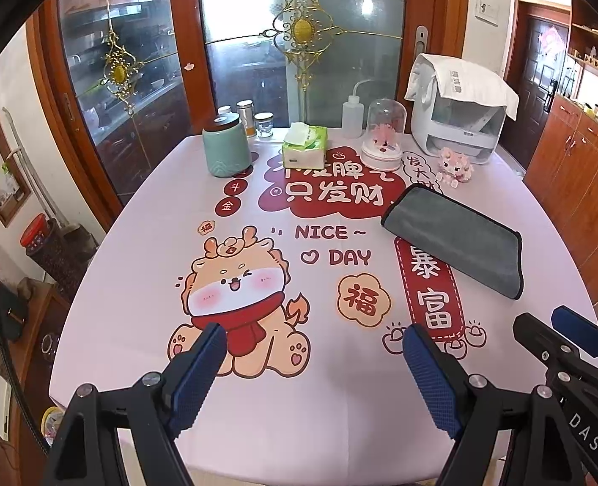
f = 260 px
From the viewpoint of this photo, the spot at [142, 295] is 39.2 cm away.
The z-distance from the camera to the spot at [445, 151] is 53.2 cm.
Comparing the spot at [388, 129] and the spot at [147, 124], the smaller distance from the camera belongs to the spot at [388, 129].
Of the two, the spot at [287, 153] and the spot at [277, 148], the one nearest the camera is the spot at [287, 153].
